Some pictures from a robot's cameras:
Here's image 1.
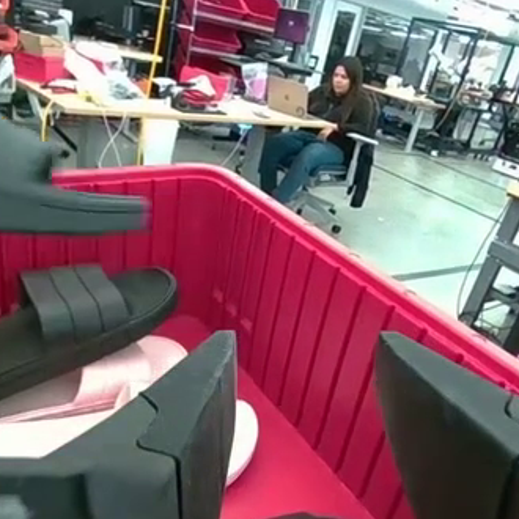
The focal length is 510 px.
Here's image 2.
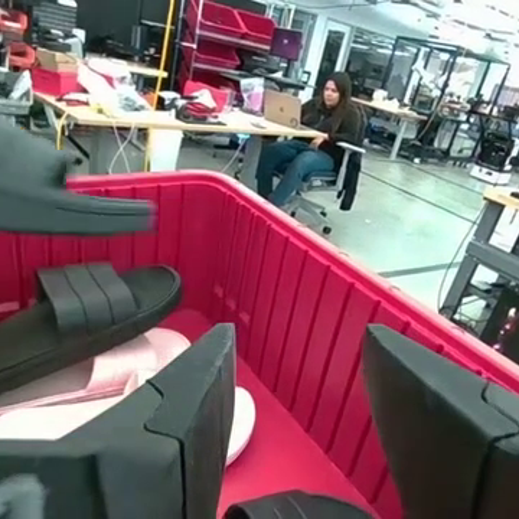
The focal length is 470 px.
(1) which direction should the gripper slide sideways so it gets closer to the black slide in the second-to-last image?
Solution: Left.
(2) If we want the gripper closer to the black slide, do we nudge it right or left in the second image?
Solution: Left.
